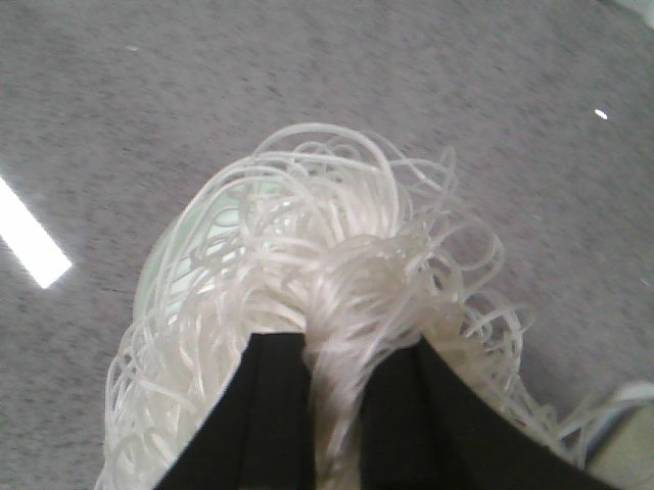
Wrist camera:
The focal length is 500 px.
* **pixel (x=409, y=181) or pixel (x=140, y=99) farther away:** Pixel (x=140, y=99).
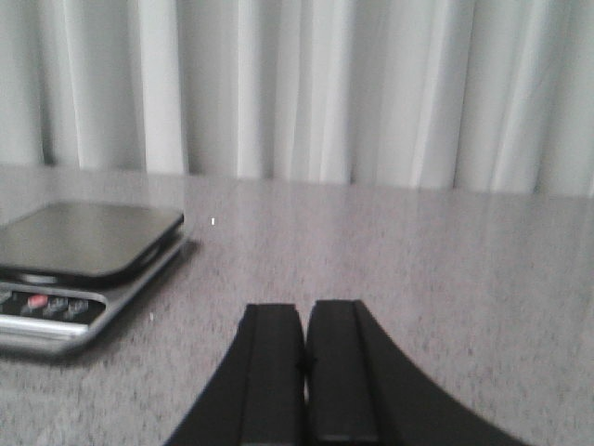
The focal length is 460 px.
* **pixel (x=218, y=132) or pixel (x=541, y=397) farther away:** Pixel (x=218, y=132).
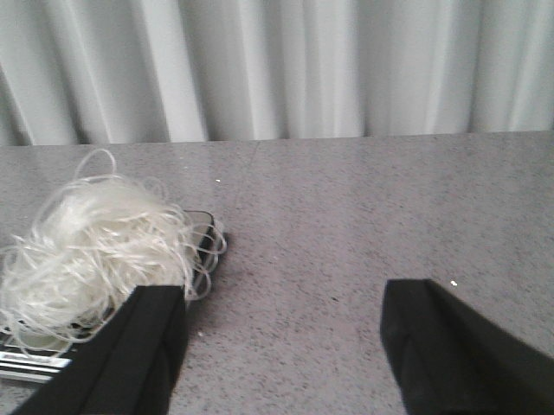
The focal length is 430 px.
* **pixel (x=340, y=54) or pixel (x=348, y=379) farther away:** Pixel (x=340, y=54).
